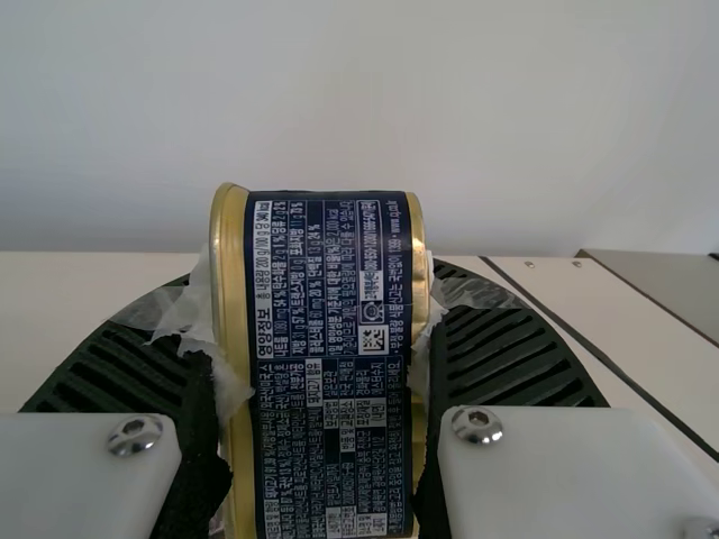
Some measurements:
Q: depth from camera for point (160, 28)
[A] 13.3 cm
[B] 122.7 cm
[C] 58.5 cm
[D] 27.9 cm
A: D
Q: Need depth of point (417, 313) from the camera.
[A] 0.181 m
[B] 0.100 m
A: B
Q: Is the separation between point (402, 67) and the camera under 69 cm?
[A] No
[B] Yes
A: B
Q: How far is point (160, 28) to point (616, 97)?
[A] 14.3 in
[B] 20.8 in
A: B
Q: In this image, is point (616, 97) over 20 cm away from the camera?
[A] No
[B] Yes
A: B
